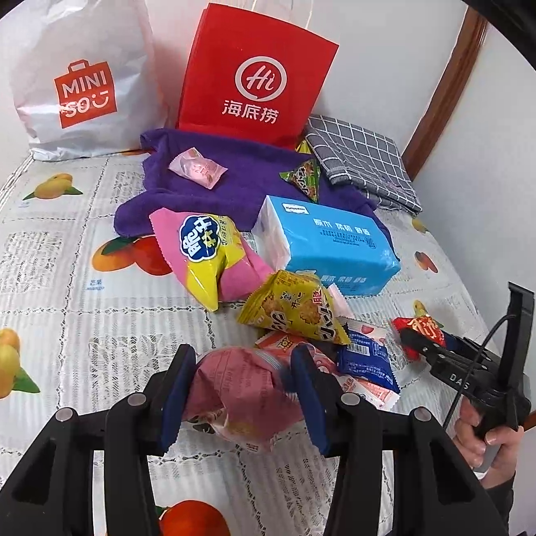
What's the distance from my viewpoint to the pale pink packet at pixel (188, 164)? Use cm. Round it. approx. 31 cm
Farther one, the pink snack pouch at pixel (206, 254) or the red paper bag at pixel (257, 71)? the red paper bag
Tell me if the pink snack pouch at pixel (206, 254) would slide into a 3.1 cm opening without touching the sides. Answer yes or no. no
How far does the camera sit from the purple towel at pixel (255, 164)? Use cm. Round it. approx. 40 cm
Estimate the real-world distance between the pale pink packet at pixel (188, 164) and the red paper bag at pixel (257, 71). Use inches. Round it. approx. 8 in
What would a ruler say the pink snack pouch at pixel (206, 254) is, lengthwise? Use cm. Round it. approx. 9 cm
